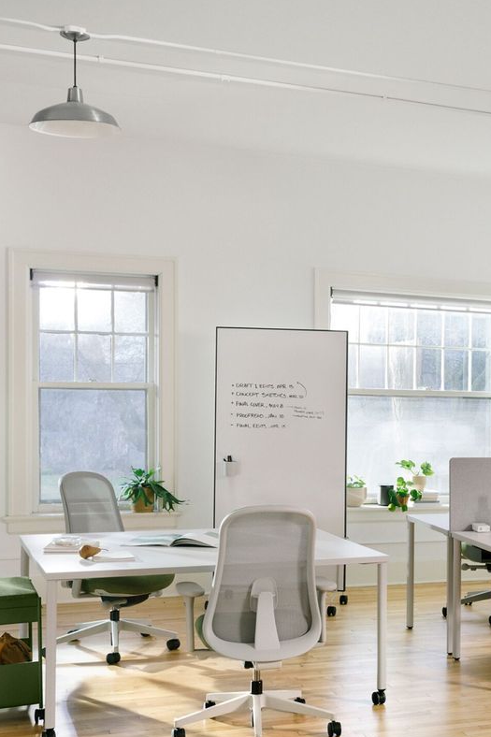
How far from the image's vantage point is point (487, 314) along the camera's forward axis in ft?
24.0

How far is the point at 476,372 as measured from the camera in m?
7.28

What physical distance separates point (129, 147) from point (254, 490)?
99.4 inches

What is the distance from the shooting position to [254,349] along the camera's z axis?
600 cm

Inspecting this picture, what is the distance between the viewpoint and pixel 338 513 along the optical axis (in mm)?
6022

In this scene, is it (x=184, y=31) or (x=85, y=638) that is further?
(x=85, y=638)

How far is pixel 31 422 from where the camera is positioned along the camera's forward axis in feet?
19.0

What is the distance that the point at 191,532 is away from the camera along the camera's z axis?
4427mm

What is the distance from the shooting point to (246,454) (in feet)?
19.4

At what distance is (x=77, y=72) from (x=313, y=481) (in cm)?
301

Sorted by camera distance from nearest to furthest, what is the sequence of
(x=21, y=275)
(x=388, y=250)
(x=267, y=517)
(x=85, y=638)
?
1. (x=267, y=517)
2. (x=85, y=638)
3. (x=21, y=275)
4. (x=388, y=250)

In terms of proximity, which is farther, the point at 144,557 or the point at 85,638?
the point at 85,638

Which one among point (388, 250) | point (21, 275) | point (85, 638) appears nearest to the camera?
point (85, 638)

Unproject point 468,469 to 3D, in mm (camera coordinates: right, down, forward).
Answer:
(1205, 551, 4777)

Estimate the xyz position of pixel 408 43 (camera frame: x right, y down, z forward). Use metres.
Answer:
(0.78, -1.56, 4.28)

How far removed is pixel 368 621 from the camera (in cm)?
550

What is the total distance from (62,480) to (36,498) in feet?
4.06

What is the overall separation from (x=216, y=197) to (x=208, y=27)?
90.4 inches

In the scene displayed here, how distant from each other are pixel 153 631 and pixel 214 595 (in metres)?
1.63

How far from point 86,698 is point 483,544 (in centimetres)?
206

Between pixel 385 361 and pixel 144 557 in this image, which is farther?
pixel 385 361

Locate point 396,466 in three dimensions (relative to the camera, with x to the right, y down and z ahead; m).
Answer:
(1.20, 0.78, 7.00)

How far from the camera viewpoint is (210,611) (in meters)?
3.29
